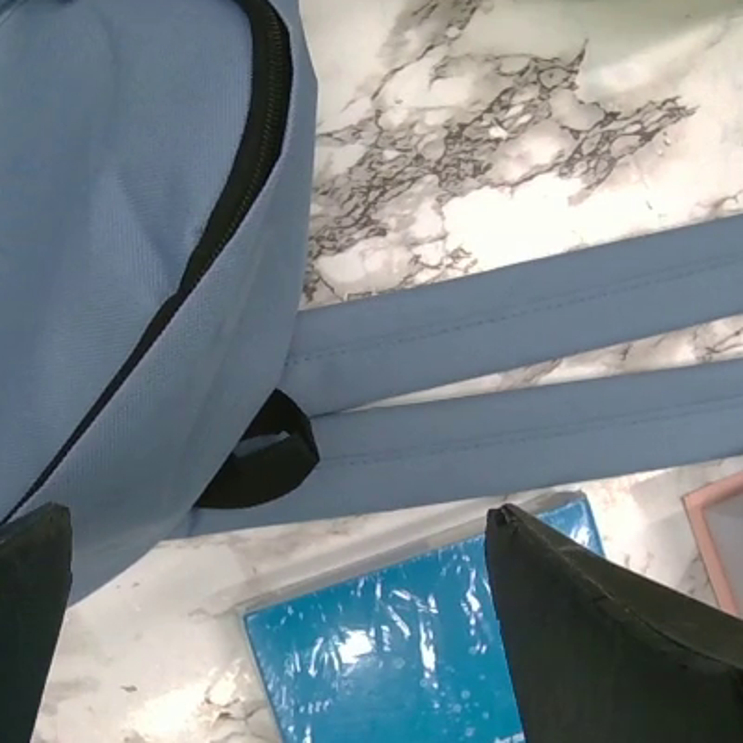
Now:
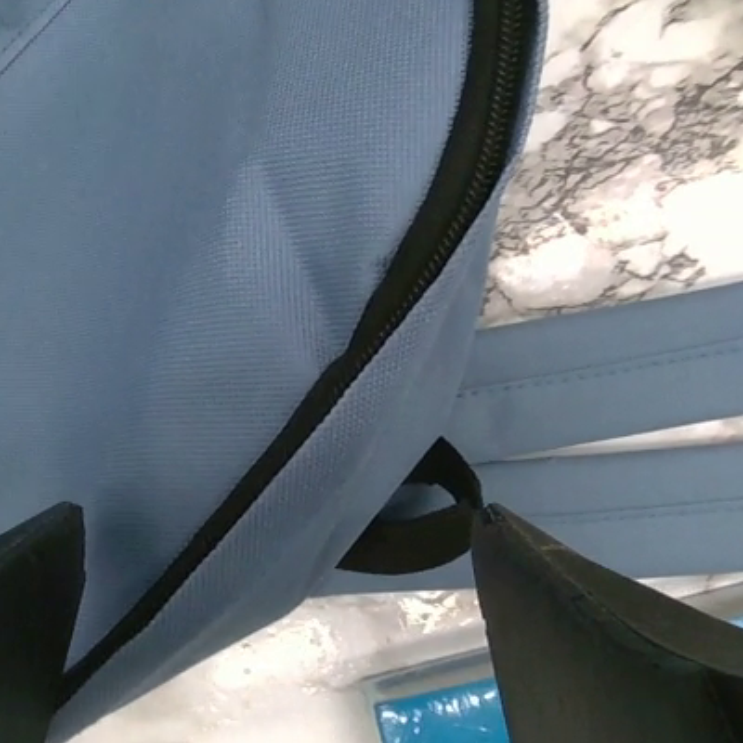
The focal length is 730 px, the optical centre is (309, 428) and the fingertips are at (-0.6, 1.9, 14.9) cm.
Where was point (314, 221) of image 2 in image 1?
[154, 207]
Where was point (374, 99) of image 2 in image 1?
[190, 123]
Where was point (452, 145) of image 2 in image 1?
[242, 148]
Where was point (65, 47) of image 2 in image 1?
out of view
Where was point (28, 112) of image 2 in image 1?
out of view
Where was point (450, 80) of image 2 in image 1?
[240, 109]
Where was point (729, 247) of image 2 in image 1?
[493, 243]
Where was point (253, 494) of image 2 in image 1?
[113, 390]
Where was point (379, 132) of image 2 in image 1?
[194, 144]
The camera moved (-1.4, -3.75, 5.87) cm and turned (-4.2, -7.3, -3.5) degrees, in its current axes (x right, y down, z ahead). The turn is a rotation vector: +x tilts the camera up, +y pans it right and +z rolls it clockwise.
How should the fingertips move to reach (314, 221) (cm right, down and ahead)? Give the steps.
In image 1: (154, 207)
Lens distortion: small
Without the rotation = (154, 207) rotated by (4.2, 7.3, 3.5) degrees = (262, 145)
Disparity in y = 145 - 221 = -76 px
Pixels from centre = 145 - 428 = -283 px
Depth = (focal length * move down - pixels from centre * move ahead) / disparity = (730 * (-3.75) - (-283) * 5.87) / (-76) = (-2737.5 - (-1661.21)) / (-76) = -1076.29 / (-76) = 14.2 cm
Right of the camera = (x - centre x) * depth / focal length = (314 - 309) * 14.2 / 730 = 0.1 cm
Down from the camera = (y - centre y) * depth / focal length = (221 - 428) * 14.2 / 730 = -4.0 cm
From the fingertips = (right, down, depth) - fingertips = (0.1, -4.0, 14.2) - (-0.6, 1.9, 14.9) = (0.7, -5.9, -0.7) cm
Between the fingers? no
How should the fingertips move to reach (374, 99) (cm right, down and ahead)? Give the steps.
In image 1: (190, 123)
Lens distortion: small
Without the rotation = (190, 123) rotated by (4.2, 7.3, 3.5) degrees = (302, 58)
Disparity in x = 302 - 374 = -72 px
Pixels from centre = 302 - 309 = -7 px
Depth = (focal length * move right - pixels from centre * move ahead) / disparity = (730 * (-1.4) - (-7) * 5.87) / (-72) = (-1022 - (-41.09)) / (-72) = -980.91 / (-72) = 13.6 cm
Right of the camera = (x - centre x) * depth / focal length = (374 - 309) * 13.6 / 730 = 1.2 cm
Down from the camera = (y - centre y) * depth / focal length = (99 - 428) * 13.6 / 730 = -6.1 cm
From the fingertips = (right, down, depth) - fingertips = (1.2, -6.1, 13.6) - (-0.6, 1.9, 14.9) = (1.8, -8.0, -1.3) cm
Between the fingers? no
